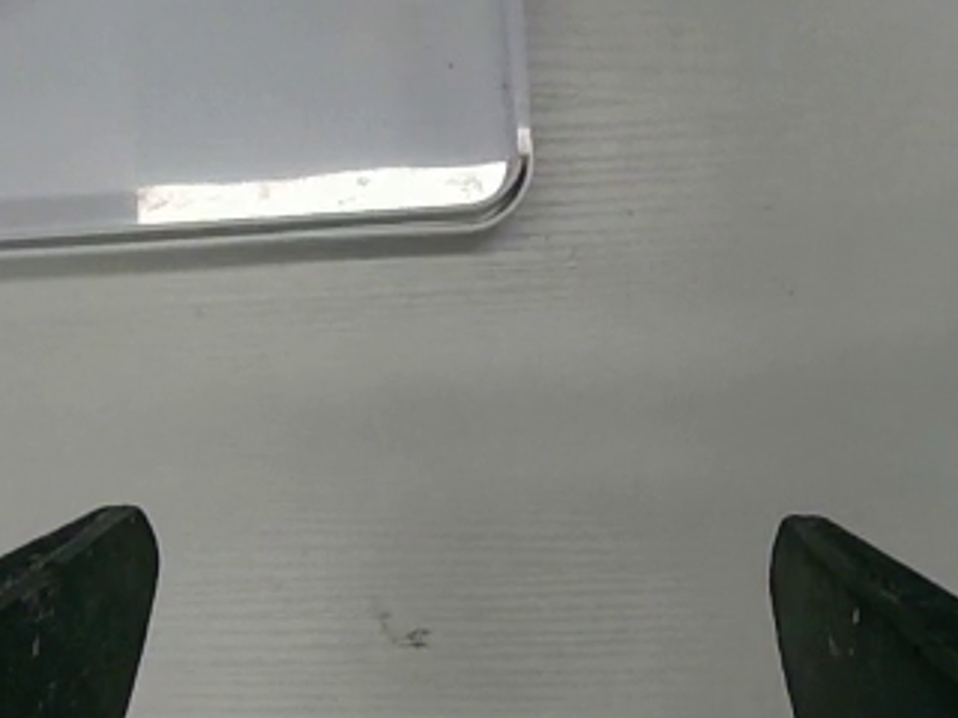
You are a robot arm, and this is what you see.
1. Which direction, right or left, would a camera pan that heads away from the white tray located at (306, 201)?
right
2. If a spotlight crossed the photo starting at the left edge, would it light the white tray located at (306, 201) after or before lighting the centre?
before
